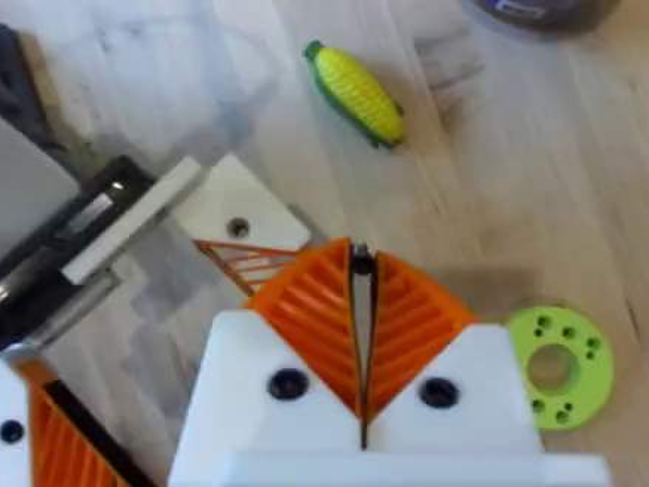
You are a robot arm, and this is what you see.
the yellow vegetable grip opening (centimeters) ... 3.6
length of the yellow vegetable (centimeters) ... 9.9
nearest pick (the yellow vegetable, the white holder) ... white holder
